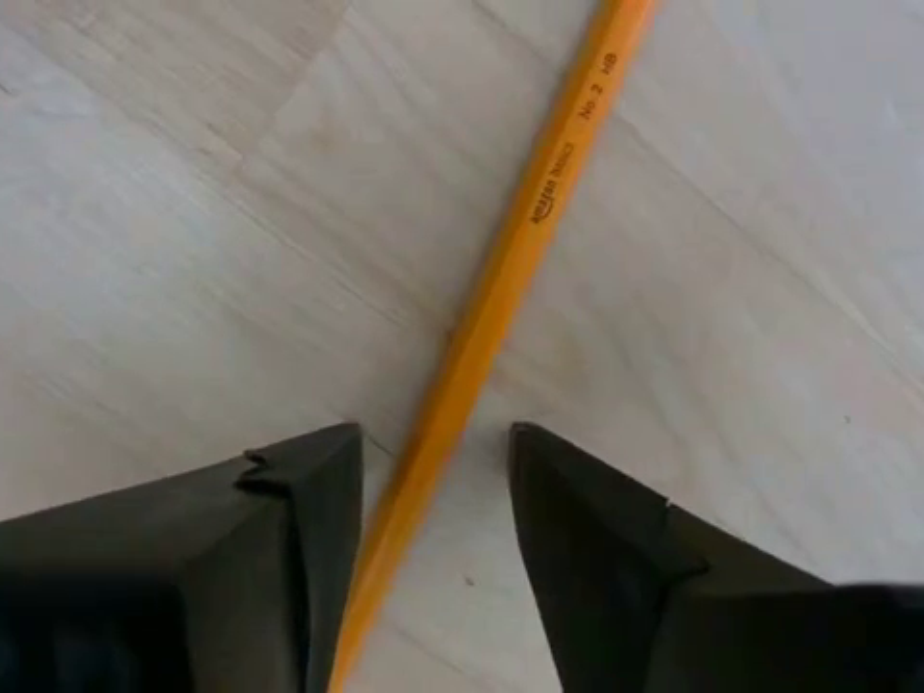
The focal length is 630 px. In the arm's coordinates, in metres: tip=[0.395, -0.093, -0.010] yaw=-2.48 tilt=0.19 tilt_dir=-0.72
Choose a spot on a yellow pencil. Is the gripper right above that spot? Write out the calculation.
Yellow pencil: pixel (499, 316)
Spot straight below the gripper: (436, 461)
Gap right in the picture: about 0.009 m
Gap up in the picture: about 0.026 m
Picture right, in the arm's axes = (cos(yaw), sin(yaw)) = (cos(-2.48), sin(-2.48)) = (-0.789, -0.614)
Picture up, in the arm's axes = (-sin(yaw), cos(yaw)) = (0.614, -0.789)
Move = gap right * picture right + gap up * picture up = 0.009 * (-0.789, -0.614) + 0.026 * (0.614, -0.789) = (0.009, -0.026) m
New position = tip + move = (0.395, -0.093) + (0.009, -0.026) = (0.404, -0.119) m
Length of the move = sqrt(0.009^2 + (-0.026)^2) = 0.028 m
Lined up (within 0.02 m)? 0.028 >= 0.02, so no
